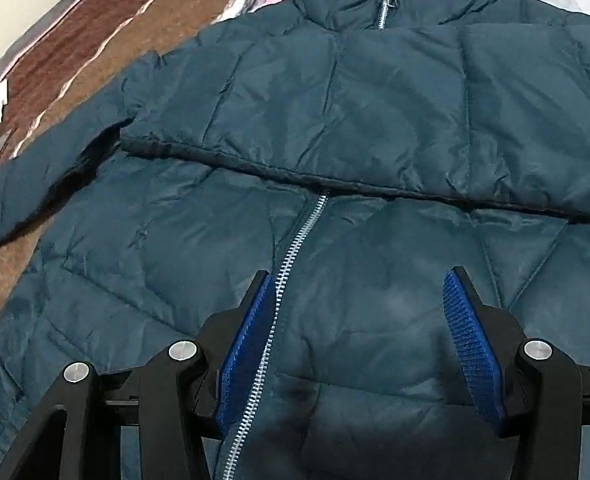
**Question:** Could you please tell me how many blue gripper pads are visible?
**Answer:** There are two blue gripper pads visible.

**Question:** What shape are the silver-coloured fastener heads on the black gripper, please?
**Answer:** The fastener heads look round.

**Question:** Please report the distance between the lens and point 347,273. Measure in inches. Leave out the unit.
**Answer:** 7.9

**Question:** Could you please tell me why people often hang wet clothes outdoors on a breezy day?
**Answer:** Moving air carries moisture away, so the clothes dry faster.

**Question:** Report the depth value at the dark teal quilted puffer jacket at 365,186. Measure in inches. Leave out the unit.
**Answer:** 8.4

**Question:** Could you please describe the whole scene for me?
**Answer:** A dark teal quilted jacket is spread out and fills most of the view, with a light metallic zipper running down it. Two black gripper fingers with blue textured pads reach in from the bottom, and a brown and reddish striped fabric shows at the upper left.

